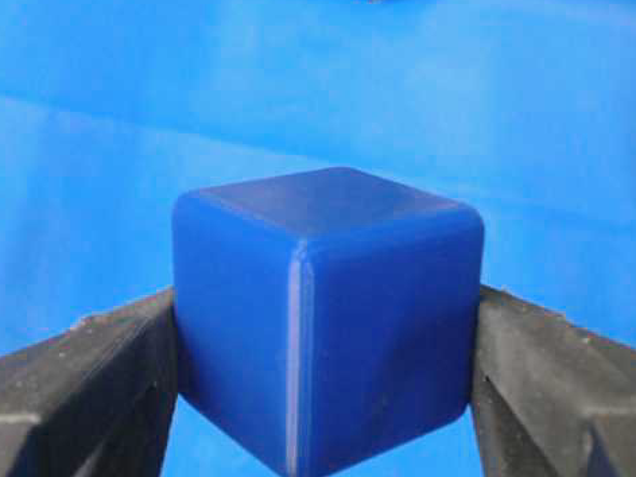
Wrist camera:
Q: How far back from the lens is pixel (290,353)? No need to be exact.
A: 5 inches
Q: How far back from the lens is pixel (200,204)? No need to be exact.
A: 5 inches
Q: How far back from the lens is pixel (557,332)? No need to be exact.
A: 4 inches
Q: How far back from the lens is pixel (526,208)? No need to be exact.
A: 22 inches
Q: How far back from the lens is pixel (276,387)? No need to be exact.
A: 5 inches
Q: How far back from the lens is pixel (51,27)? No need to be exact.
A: 22 inches
